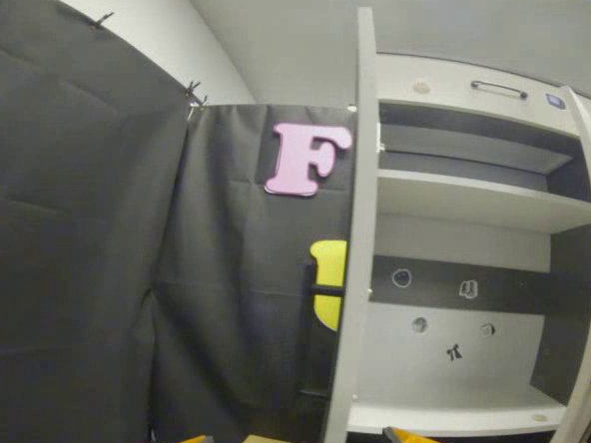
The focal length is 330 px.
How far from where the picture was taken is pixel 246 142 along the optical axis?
50.71 inches

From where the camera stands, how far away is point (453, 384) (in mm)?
646

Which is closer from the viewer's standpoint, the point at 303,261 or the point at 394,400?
the point at 394,400

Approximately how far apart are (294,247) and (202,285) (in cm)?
36.5

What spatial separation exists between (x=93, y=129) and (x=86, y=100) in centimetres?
12.0

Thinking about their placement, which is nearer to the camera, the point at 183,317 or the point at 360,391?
the point at 360,391

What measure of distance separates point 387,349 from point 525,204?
0.509 metres

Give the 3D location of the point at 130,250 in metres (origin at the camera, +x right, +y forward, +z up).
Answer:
(-0.561, 0.980, -0.093)

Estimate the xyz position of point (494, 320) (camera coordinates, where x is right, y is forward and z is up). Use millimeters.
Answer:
(517, 668, -264)

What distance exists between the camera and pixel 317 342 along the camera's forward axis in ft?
3.247

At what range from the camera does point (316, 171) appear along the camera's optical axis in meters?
1.234

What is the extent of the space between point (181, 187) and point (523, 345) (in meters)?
1.322

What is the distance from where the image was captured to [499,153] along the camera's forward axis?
66.0 centimetres

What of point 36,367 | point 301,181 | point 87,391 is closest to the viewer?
point 36,367

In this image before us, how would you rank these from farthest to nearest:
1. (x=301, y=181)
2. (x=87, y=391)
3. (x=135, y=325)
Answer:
(x=301, y=181) > (x=135, y=325) > (x=87, y=391)

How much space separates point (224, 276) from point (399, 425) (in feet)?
2.696

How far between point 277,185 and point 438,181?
0.781 m

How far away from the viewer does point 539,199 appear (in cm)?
46.7

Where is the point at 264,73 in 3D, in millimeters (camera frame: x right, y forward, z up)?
(-284, 2715, 1608)

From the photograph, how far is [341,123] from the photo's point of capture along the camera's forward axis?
4.230 feet

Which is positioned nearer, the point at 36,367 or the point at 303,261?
the point at 36,367

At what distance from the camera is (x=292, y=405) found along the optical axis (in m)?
0.940

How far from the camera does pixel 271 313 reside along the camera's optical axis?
1.053 metres
